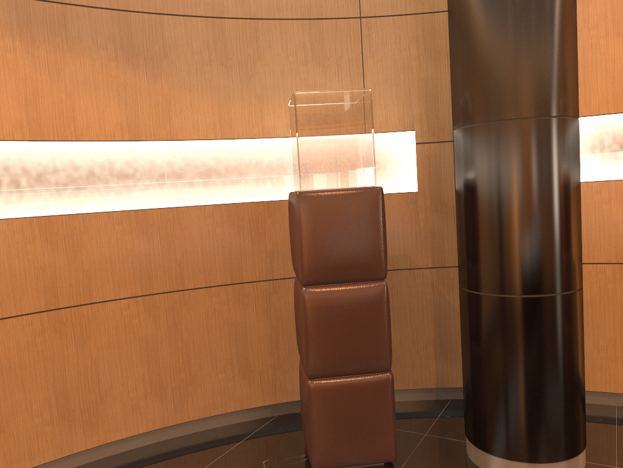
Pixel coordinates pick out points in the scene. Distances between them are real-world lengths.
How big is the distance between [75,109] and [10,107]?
1.05ft

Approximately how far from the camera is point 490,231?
264 centimetres

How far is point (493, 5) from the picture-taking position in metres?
2.53

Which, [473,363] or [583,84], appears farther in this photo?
[583,84]

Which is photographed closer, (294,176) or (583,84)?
(294,176)

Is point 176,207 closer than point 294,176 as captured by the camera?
No

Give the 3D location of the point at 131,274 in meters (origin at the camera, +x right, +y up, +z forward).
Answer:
(-1.07, -0.24, 3.20)

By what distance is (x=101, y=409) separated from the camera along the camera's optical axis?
10.3 ft

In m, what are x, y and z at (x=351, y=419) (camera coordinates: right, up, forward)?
(0.21, -0.97, 2.82)

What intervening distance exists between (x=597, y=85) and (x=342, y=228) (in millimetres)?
1907

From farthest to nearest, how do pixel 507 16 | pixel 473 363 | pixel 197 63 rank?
pixel 197 63
pixel 473 363
pixel 507 16

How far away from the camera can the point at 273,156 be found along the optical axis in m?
3.51

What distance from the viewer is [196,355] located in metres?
3.41

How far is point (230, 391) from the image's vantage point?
350cm

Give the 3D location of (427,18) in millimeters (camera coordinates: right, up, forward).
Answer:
(751, 1395, 3513)

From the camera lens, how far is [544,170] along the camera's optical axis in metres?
2.54

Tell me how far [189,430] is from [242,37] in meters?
2.52

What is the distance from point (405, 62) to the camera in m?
3.54

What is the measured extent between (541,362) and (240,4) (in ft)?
8.82

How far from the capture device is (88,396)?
3.10 meters

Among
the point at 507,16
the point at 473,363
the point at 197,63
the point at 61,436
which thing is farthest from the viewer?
the point at 197,63

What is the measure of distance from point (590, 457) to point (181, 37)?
10.9 feet

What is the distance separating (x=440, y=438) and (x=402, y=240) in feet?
4.10
